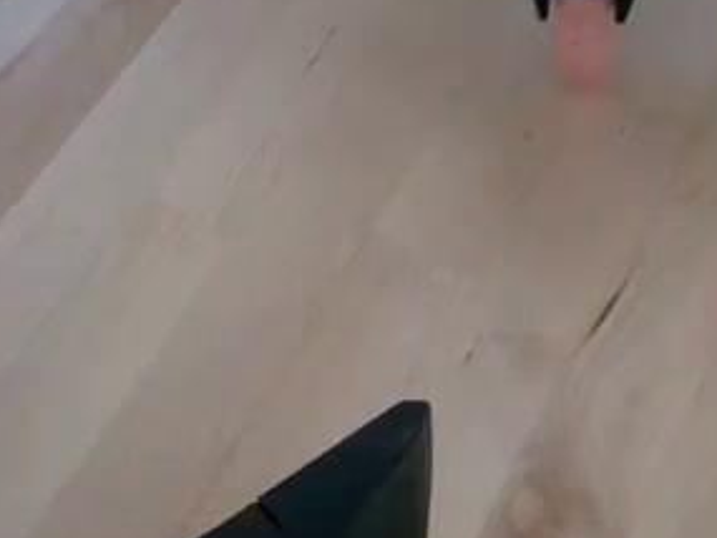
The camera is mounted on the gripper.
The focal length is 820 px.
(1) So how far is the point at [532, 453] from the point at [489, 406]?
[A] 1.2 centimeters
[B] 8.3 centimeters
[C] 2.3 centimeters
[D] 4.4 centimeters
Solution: [C] 2.3 centimeters
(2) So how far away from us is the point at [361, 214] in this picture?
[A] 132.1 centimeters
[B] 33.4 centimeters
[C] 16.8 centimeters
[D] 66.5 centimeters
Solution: [B] 33.4 centimeters
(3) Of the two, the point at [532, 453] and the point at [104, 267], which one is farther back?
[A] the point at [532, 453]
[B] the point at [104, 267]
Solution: [B] the point at [104, 267]
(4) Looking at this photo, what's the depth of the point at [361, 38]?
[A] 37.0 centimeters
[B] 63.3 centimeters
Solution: [A] 37.0 centimeters
